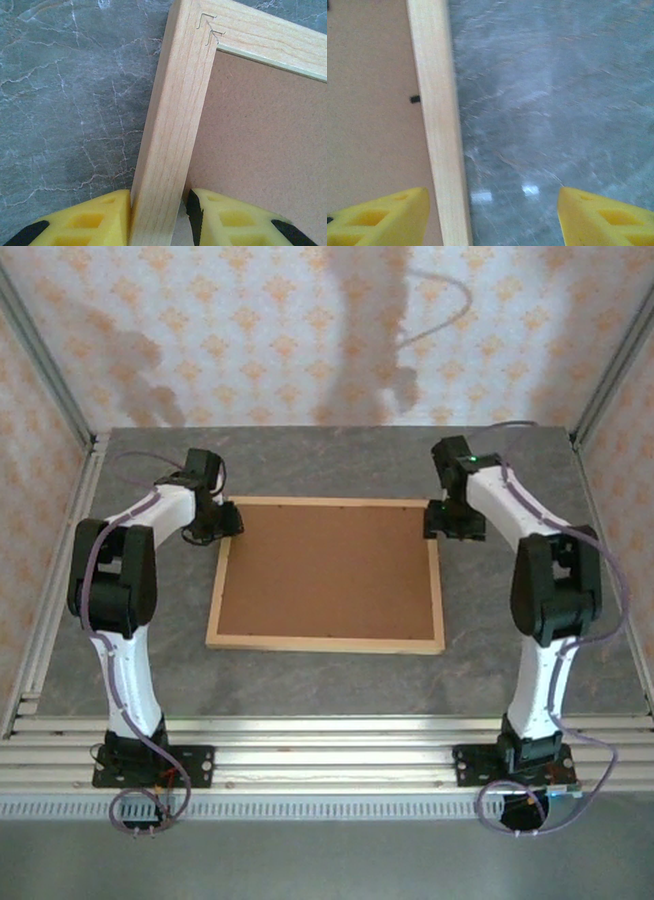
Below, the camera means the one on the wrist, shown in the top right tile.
the board @ (367, 113) forward distance from tips along the gripper's pointing direction (inches): 2.4
in-plane offset from the tool axis to the board @ (367, 113) (inches; positive means right and down): (-3.5, -0.6)
